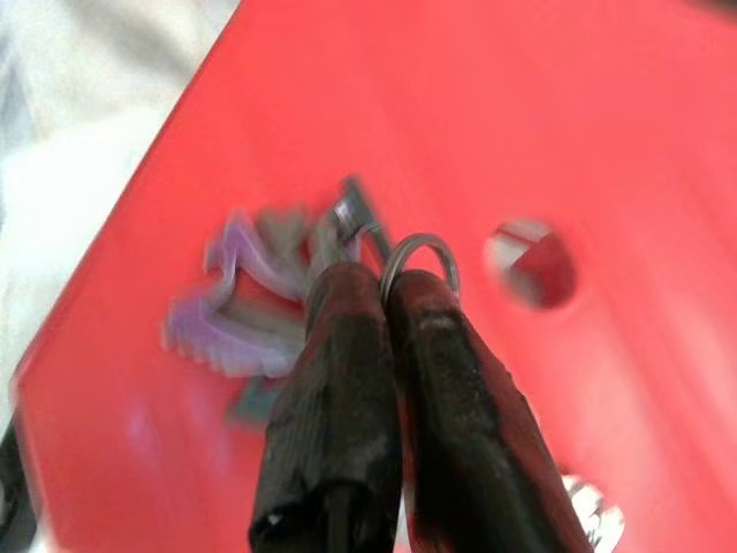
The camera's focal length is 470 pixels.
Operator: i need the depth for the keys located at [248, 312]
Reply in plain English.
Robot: From where the picture was taken, the keys located at [248, 312] is about 13.7 centimeters away.
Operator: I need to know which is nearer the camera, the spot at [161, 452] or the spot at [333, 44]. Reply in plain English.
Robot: From the camera's viewpoint, the closer of the spot at [161, 452] and the spot at [333, 44] is the spot at [161, 452].
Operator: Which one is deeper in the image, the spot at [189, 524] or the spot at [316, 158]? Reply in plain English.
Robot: In this photo, of the spot at [316, 158] and the spot at [189, 524], the more distant one is the spot at [316, 158].
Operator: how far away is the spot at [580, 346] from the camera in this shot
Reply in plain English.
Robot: The distance from the camera to the spot at [580, 346] is 14.1 centimeters.
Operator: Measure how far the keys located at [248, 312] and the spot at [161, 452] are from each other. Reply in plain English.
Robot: Between the keys located at [248, 312] and the spot at [161, 452], the distance is 4.4 centimeters.
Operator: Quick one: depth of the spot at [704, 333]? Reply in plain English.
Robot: From the viewpoint of this photo, the spot at [704, 333] is 14.5 centimeters away.
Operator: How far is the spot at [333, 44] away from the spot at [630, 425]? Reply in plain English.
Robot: Measured point to point, the spot at [333, 44] and the spot at [630, 425] are 15.5 centimeters apart.
